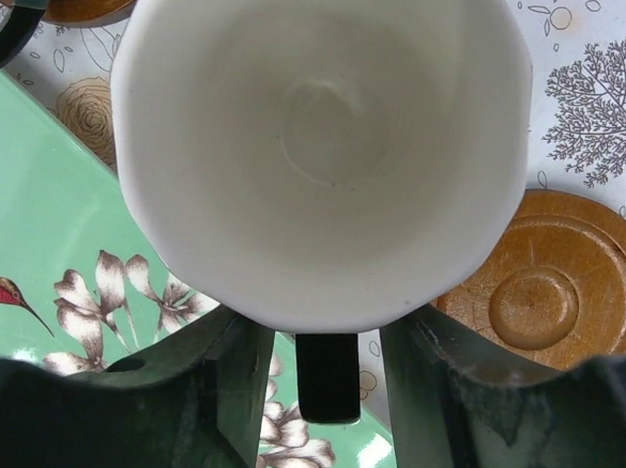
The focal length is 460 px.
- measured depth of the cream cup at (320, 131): 11.2 cm
